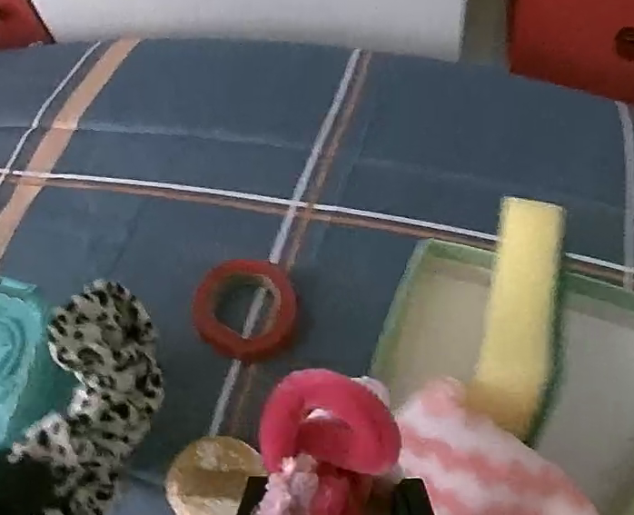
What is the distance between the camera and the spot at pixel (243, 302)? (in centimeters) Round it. 31 centimeters
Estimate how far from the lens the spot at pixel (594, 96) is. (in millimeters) 367 millimeters
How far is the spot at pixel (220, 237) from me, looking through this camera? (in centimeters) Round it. 33 centimeters
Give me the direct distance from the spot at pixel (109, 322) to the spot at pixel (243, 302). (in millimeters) 129 millimeters
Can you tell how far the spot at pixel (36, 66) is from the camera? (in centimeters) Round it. 45 centimeters
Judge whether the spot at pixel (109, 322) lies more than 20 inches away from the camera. no
